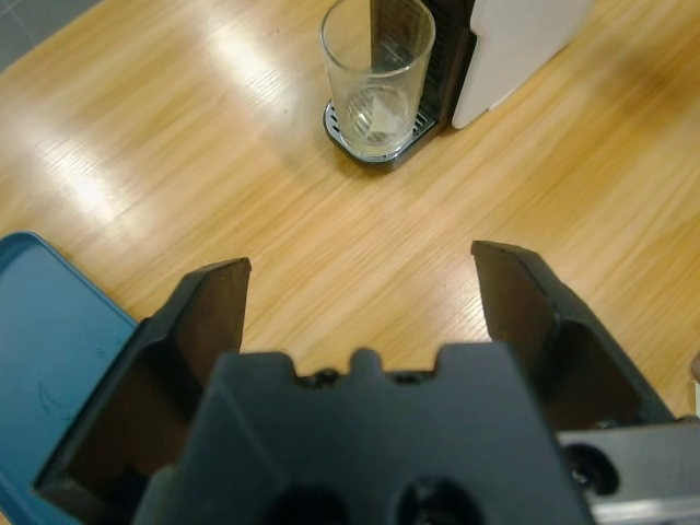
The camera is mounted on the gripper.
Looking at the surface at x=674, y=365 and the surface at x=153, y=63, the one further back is the surface at x=153, y=63.
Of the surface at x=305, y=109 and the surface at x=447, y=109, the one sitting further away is the surface at x=305, y=109.
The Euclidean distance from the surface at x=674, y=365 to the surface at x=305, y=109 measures 379 millimetres.
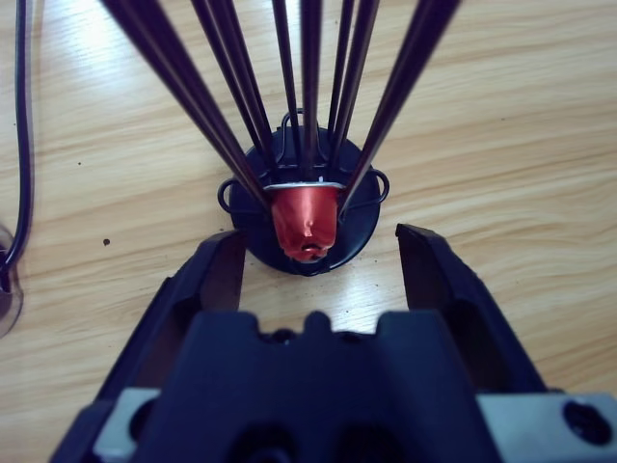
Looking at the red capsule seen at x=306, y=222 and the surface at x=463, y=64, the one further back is the surface at x=463, y=64.
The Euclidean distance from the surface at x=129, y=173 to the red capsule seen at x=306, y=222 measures 178 millimetres.
